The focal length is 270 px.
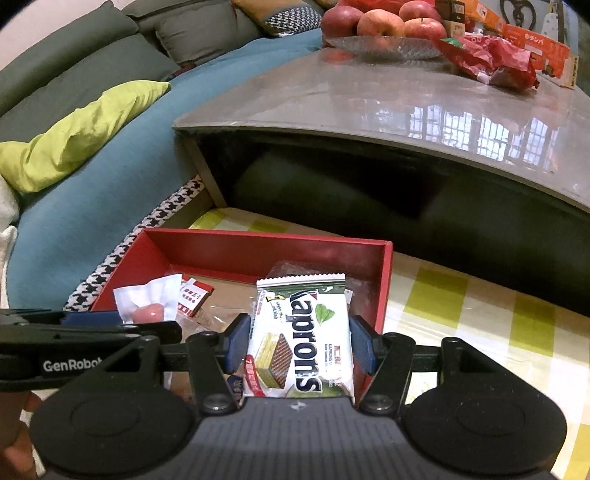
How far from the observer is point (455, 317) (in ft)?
0.717

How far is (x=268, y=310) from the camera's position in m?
0.140

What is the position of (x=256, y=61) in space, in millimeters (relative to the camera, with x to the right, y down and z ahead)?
(-83, -398, 455)

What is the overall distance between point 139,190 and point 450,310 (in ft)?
1.222

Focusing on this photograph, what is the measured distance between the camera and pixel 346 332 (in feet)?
0.433

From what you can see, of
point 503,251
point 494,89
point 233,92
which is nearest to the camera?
point 503,251

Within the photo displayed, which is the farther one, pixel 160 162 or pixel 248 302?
pixel 160 162

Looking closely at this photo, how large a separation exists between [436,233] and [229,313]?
0.221m

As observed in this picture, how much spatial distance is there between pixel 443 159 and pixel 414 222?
0.082 m

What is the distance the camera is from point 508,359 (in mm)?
176

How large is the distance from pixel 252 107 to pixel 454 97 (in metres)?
0.219

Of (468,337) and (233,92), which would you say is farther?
(233,92)

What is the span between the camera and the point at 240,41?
886 mm

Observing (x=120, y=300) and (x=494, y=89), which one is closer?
(x=120, y=300)

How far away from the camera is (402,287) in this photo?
0.834ft

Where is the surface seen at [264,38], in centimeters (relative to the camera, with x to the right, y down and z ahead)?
(-13.4, -89.1, 85.9)

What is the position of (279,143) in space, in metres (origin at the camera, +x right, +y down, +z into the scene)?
(-0.016, -0.104, 0.237)

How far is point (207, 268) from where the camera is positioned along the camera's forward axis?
1.053ft

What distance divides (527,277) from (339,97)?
25.8cm

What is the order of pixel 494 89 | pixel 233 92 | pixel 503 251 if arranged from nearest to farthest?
pixel 503 251, pixel 494 89, pixel 233 92

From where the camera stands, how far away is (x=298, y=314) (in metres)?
0.137

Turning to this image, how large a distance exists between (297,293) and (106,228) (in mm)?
265

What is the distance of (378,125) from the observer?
187mm
